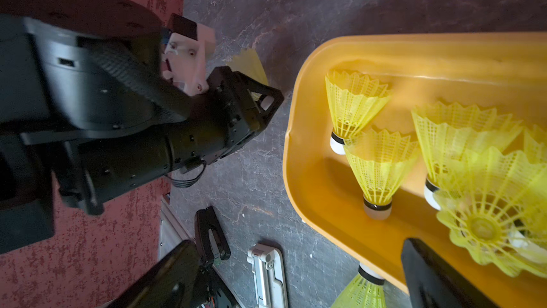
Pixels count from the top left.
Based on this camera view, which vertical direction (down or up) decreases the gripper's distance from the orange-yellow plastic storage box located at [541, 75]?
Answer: up
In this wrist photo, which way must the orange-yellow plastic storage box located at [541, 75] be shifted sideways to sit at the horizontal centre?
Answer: left
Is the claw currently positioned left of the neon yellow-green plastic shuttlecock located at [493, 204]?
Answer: Yes
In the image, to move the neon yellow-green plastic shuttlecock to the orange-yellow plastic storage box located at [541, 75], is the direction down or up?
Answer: up
